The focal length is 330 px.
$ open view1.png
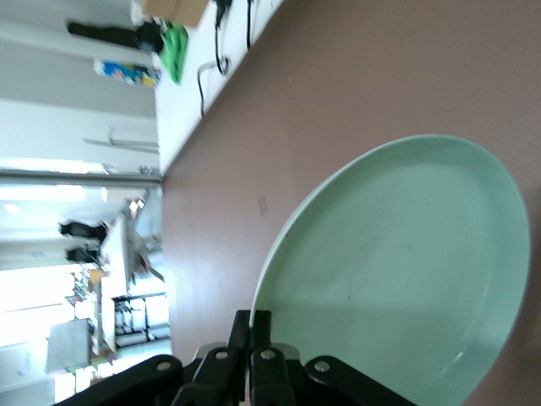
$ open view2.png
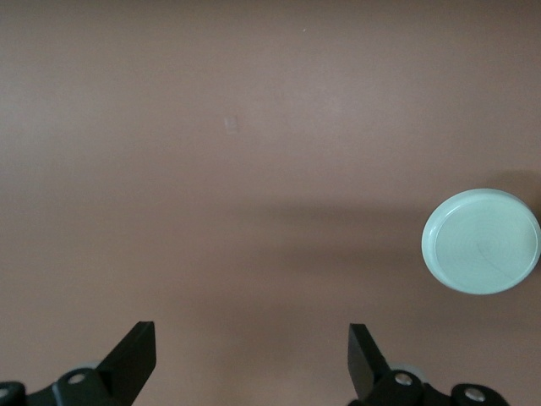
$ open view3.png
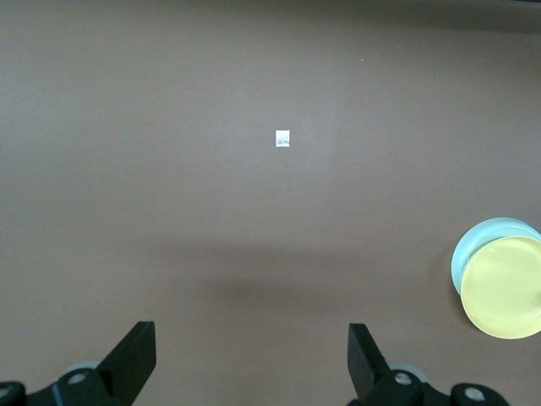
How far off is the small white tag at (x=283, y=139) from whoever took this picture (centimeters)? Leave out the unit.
58.6
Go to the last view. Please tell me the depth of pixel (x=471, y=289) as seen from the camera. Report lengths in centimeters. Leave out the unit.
57.8
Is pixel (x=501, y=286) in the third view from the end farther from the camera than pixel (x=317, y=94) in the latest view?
no
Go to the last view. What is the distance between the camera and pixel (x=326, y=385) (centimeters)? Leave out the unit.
62.2
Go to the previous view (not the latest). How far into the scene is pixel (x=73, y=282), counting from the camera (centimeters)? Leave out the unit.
70.8
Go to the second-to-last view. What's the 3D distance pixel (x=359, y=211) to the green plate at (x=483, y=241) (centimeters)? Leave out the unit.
19.8
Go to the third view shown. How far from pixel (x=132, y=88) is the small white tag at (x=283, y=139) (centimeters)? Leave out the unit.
28.7
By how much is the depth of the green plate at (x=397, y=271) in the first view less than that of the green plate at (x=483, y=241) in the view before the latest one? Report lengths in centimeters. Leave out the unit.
33.7
